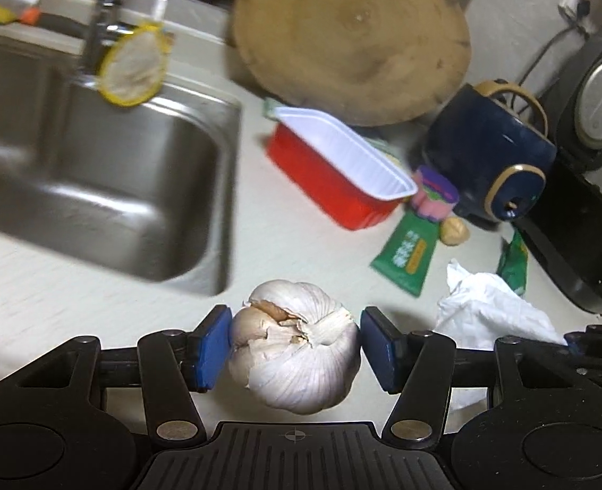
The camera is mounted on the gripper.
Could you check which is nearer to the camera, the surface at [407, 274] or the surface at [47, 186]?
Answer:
surface at [407, 274]
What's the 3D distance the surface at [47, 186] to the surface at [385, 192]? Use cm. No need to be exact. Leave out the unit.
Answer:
50
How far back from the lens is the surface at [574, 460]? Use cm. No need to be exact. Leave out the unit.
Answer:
5
